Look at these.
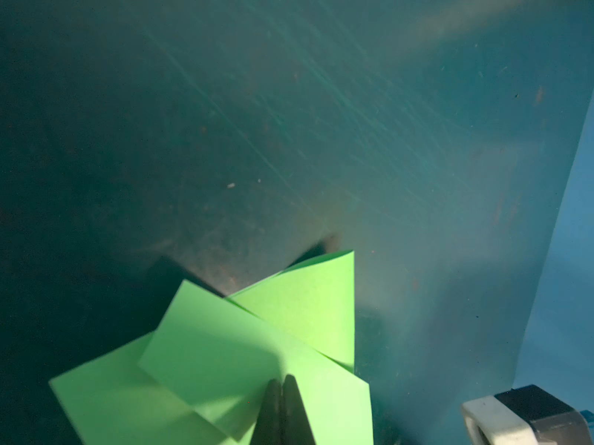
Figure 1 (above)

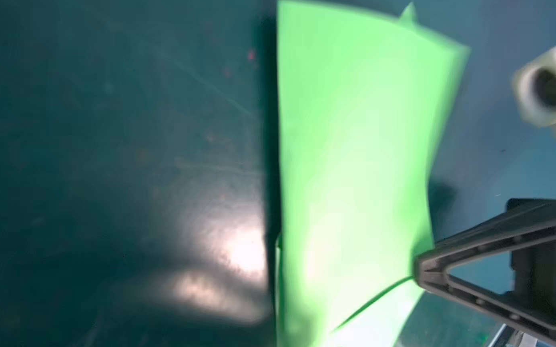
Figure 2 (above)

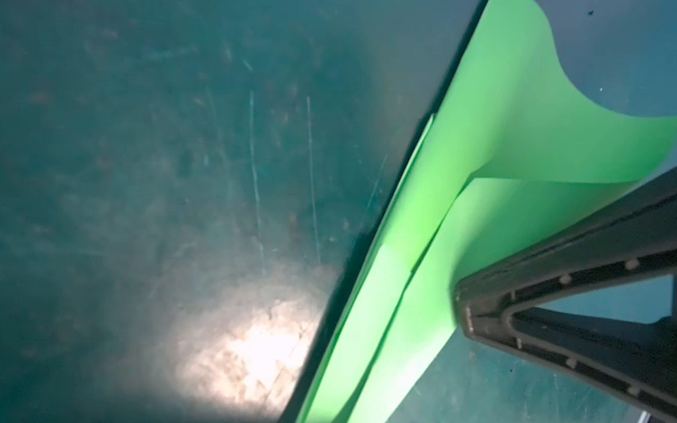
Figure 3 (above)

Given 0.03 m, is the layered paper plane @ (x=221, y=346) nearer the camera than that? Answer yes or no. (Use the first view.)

no

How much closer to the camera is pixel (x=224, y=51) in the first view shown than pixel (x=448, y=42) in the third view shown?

0.057 m

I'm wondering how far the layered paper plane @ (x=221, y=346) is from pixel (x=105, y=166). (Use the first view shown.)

approx. 0.053 m

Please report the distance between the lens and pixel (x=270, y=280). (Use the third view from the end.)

approx. 0.083 m

